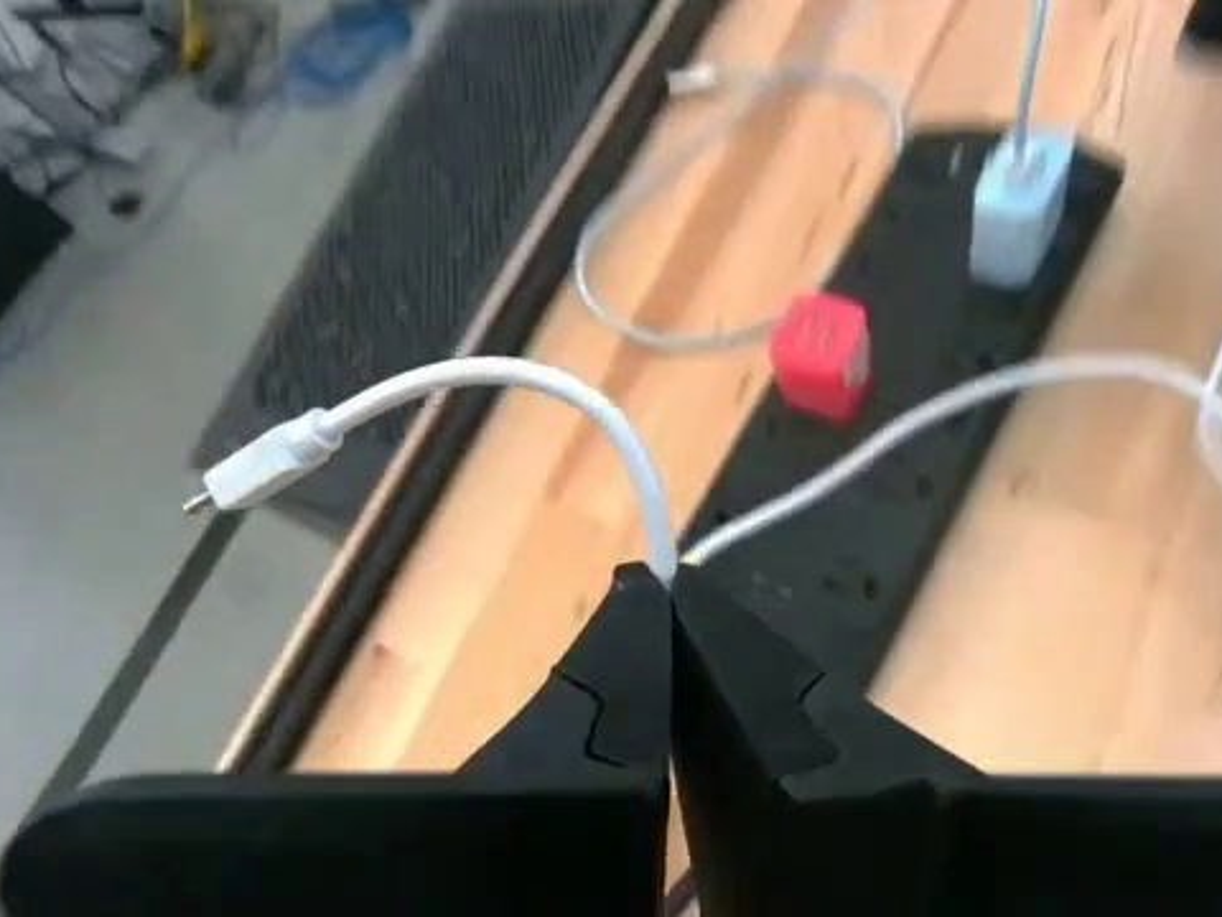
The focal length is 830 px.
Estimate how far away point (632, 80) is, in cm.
50.8
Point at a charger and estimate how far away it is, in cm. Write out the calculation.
Location: (1014, 210)
Edges: (1002, 287), (1031, 137)
Apparent span = sqrt((1031 - 1002)**2 + (287 - 137)**2) = 153 px
Actual span ~ 6.0 cm
Depth = focal length * actual span / apparent span = 830 * 6.0 / 153 = 32.5 cm
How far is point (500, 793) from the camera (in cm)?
3.4
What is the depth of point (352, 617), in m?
0.422
